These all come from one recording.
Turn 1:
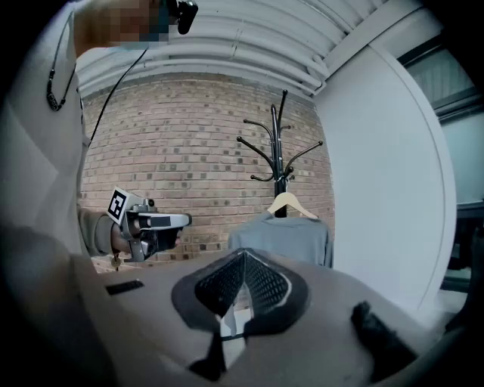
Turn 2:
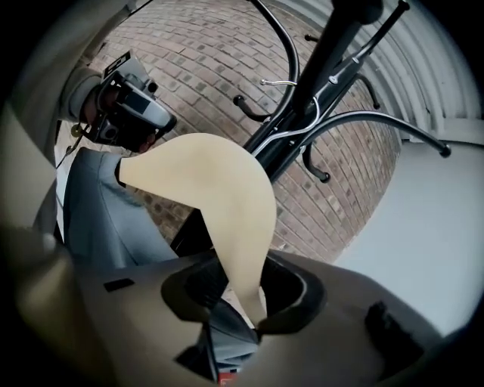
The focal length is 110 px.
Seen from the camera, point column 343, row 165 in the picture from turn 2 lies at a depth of 48.9 cm.
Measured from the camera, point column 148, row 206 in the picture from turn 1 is 23.0 cm away.
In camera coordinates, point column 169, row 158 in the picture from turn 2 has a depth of 7.2 cm.
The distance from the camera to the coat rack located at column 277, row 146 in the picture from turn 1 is 50.6 cm.
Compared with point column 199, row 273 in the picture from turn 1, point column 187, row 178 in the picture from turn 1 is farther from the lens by 65.4 cm.
